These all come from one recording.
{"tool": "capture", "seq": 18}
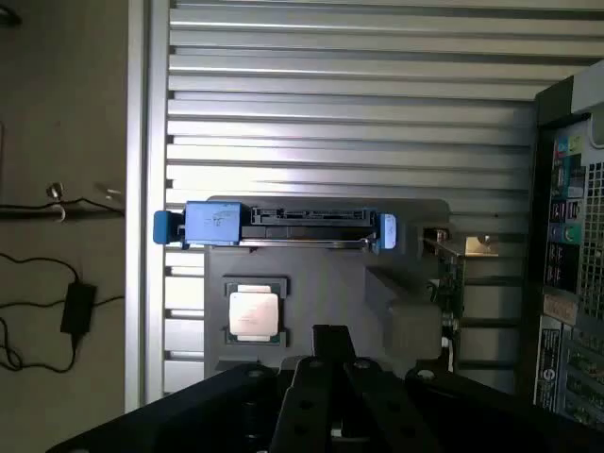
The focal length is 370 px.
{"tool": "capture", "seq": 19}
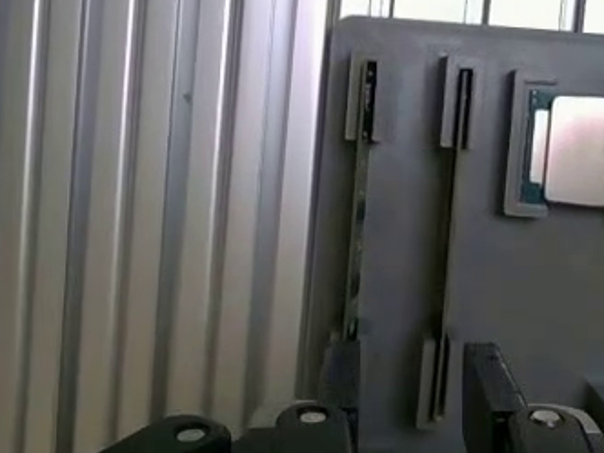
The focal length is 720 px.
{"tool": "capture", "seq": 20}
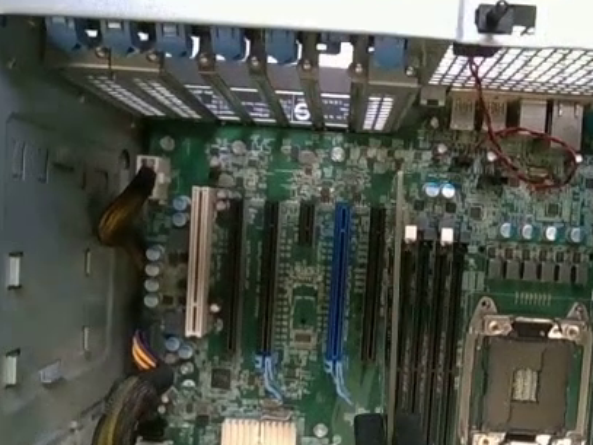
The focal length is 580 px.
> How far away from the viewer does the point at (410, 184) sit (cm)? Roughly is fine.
~34 centimeters
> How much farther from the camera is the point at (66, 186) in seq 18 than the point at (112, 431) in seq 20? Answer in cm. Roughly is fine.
92 centimeters
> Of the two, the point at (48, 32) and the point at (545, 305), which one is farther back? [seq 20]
The point at (545, 305)
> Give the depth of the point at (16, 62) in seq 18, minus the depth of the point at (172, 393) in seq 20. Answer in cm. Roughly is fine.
84 centimeters
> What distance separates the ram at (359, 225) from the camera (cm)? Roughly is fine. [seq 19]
~29 centimeters
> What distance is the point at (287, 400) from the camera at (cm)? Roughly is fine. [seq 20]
~34 centimeters
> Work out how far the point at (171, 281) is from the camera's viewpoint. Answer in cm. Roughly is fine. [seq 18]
~34 centimeters
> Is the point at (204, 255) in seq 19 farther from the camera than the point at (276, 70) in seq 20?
Yes
